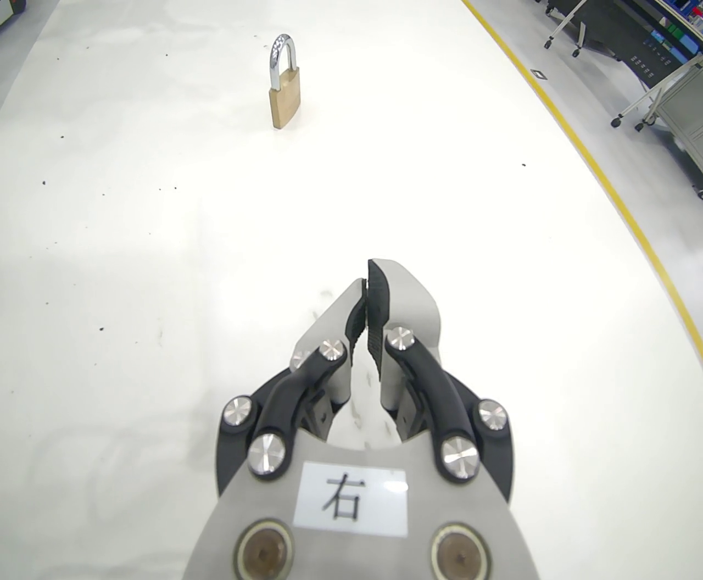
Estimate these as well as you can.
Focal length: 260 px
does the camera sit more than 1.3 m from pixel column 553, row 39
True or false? true
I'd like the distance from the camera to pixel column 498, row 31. 2.283 m
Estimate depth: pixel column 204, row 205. 0.192 m
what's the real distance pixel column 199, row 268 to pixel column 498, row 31 3.377 m
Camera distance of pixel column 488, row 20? 2.333 m
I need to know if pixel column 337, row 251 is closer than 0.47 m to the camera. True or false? true
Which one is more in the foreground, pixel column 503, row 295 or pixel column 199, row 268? pixel column 199, row 268
